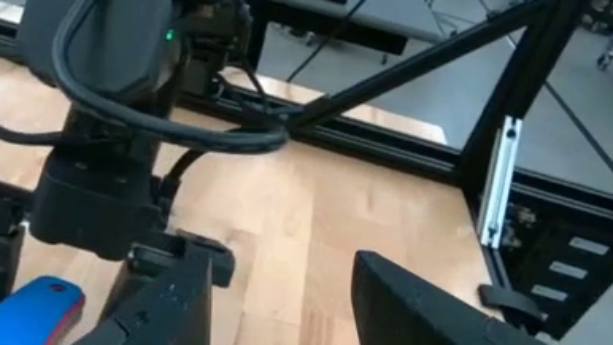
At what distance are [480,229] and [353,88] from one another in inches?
8.55

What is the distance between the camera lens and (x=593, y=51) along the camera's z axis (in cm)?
580.5

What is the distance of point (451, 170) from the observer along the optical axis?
678 mm

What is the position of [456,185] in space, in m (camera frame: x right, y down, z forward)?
(0.185, 0.017, 0.681)

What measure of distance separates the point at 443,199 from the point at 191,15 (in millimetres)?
468

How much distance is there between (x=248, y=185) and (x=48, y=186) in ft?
1.101

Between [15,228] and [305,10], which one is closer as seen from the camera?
[15,228]

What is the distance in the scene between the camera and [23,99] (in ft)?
1.840

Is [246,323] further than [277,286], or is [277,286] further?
[277,286]

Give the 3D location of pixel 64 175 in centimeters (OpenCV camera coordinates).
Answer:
(-11.1, 0.1, 22.3)

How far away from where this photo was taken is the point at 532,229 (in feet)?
2.330

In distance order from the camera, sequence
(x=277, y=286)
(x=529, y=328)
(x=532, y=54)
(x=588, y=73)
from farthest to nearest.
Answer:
1. (x=588, y=73)
2. (x=532, y=54)
3. (x=529, y=328)
4. (x=277, y=286)

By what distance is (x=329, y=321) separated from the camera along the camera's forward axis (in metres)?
0.421

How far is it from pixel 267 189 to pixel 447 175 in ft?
0.818

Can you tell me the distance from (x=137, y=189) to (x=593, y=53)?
6.390 m

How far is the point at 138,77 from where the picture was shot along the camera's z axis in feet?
0.667

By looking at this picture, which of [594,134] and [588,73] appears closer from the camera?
[594,134]

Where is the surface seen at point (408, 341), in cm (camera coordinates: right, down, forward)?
(1.5, 2.6, 8.1)

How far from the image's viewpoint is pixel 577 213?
0.685 metres

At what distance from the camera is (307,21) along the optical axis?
1.017m

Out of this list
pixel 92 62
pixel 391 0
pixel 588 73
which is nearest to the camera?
pixel 92 62

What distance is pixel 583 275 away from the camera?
719mm

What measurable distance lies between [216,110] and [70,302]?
1.319 ft
